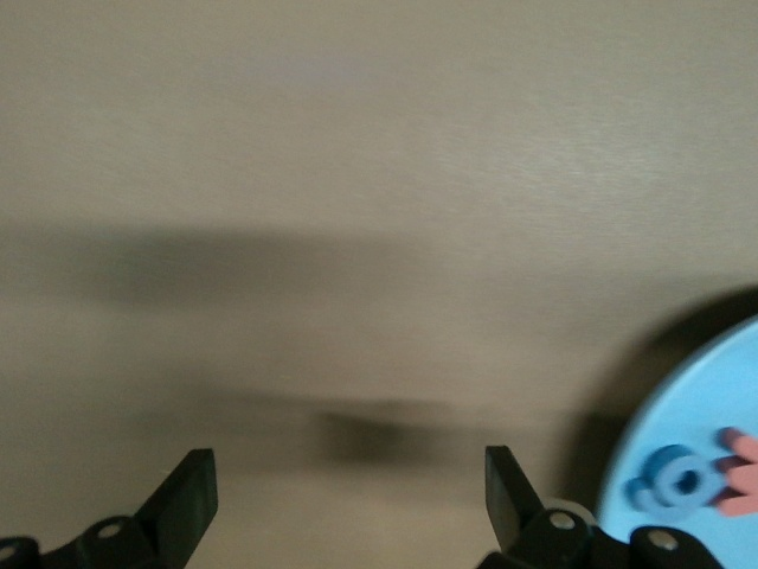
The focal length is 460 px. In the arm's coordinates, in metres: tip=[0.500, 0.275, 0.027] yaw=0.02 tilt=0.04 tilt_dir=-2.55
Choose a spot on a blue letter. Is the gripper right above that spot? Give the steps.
Blue letter: pixel (674, 480)
Going straight down, the gripper lands at: (358, 415)
Gap right in the image: about 0.131 m
Gap up in the image: about -0.025 m
Image right, in the arm's axes = (cos(yaw), sin(yaw)) = (cos(0.02), sin(0.02)) = (1.000, 0.020)
Image up, in the arm's axes = (-sin(yaw), cos(yaw)) = (-0.020, 1.000)
Move = gap right * image right + gap up * image up = 0.131 * (1.000, 0.020) + (-0.025) * (-0.020, 1.000) = (0.132, -0.022) m
Goal = tip + move = (0.500, 0.275) + (0.132, -0.022) = (0.632, 0.253) m
Length of the move = sqrt(0.132^2 + (-0.022)^2) = 0.134 m
Lined up (within 0.02 m)? 0.134 >= 0.02, so no
